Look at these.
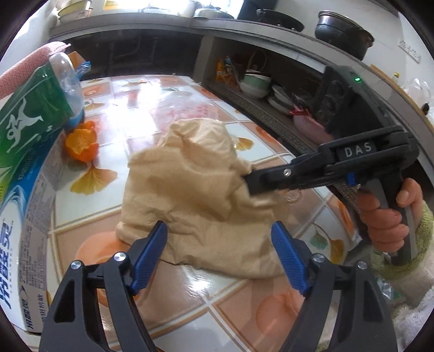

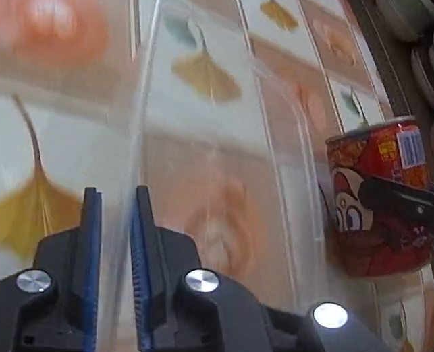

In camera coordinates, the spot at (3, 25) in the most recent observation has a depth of 16.7 cm.
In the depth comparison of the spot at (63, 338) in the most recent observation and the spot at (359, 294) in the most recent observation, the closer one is the spot at (63, 338) in the most recent observation.
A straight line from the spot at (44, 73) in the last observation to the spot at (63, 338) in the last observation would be 14.0 cm long.
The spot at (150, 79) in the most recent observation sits 21.9 cm from the camera.
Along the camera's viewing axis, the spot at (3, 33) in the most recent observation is 16.6 cm out.
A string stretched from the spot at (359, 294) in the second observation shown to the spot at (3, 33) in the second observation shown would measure 27.8 cm.
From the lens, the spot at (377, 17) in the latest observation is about 95.1 cm away.
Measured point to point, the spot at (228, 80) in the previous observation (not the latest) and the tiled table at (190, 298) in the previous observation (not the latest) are 105.1 cm apart.
